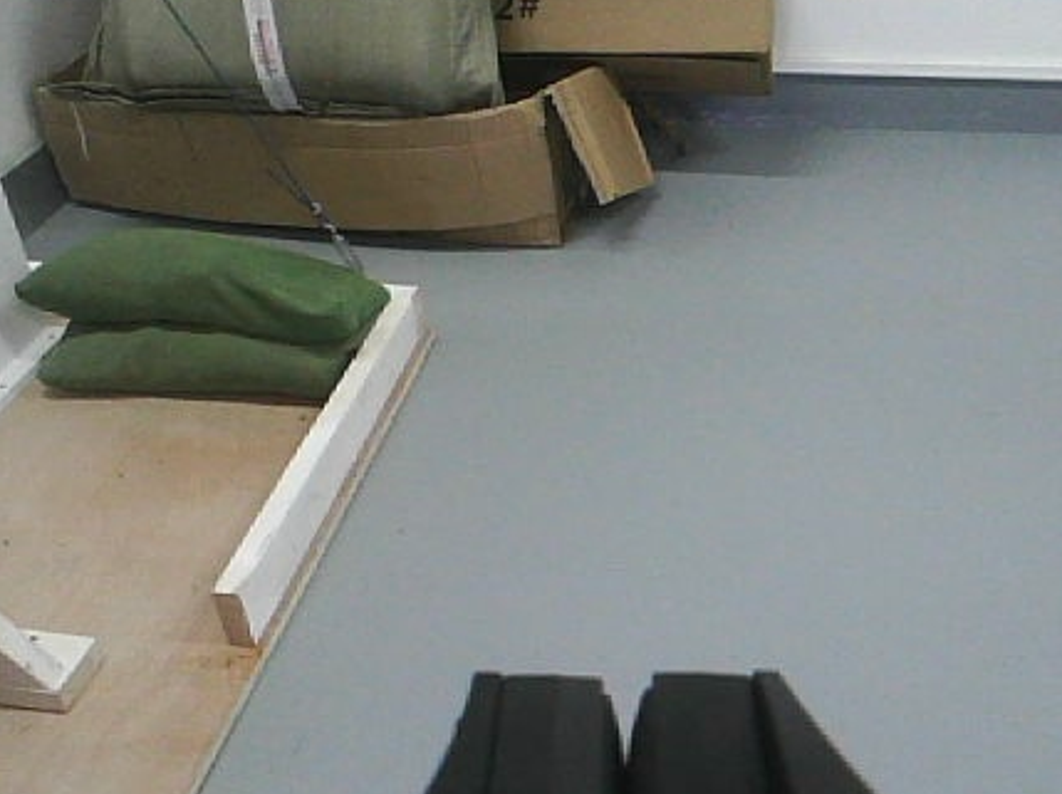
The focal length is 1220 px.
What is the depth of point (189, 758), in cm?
121.7
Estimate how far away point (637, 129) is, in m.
2.429
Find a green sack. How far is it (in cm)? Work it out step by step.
Location: (127, 278)
Edge pixels: (42, 267), (387, 301)
Span in the image = sqrt((387 - 42)**2 + (301 - 267)**2) = 347 px
Real span ~ 46.9 cm
Distance = focal length * real span / span in the image = 1220 * 46.9 / 347 = 164.9 cm
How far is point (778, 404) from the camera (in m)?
1.700
